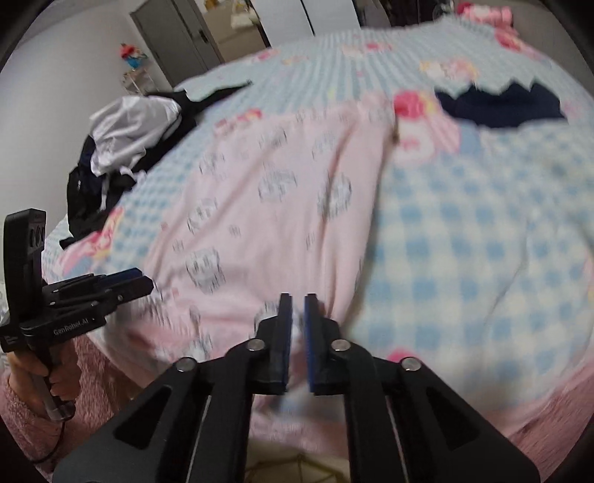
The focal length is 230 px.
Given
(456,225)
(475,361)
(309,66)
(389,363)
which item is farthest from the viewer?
(309,66)

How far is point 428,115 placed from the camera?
0.228 metres

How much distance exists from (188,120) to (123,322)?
48.9cm

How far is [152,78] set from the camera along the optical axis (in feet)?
6.180

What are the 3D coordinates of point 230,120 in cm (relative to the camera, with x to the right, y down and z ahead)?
(-13.6, -25.9, 42.1)

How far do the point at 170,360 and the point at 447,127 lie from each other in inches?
14.50

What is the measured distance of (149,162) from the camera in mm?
405

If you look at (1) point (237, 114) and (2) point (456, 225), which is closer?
(2) point (456, 225)

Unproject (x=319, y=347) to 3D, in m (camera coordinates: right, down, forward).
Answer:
(0.009, 0.039, 0.080)

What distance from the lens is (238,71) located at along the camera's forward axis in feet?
2.644

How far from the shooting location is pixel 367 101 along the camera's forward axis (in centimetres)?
27.8

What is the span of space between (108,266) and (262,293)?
277mm

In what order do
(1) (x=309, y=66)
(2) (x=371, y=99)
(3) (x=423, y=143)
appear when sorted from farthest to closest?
1. (1) (x=309, y=66)
2. (2) (x=371, y=99)
3. (3) (x=423, y=143)

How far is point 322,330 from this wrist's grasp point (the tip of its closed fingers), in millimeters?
40

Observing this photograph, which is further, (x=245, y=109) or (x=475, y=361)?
(x=245, y=109)

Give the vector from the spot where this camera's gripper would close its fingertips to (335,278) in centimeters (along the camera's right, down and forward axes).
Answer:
(2.5, -1.4, 1.9)

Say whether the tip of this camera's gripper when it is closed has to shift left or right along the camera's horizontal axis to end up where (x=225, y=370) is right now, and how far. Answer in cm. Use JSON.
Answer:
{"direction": "left", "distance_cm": 2.3}

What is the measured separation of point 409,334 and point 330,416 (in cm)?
6.7

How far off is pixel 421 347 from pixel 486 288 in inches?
2.28

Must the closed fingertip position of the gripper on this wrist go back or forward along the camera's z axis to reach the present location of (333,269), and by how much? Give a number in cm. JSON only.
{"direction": "forward", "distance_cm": 2.2}

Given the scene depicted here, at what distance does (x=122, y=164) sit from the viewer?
0.382m

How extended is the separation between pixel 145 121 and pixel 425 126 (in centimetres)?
53.1

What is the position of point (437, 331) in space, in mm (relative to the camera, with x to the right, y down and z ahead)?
(83, 51, 108)

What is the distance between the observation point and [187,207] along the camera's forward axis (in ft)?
0.851

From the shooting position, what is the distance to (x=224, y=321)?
0.522ft

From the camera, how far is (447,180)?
158mm
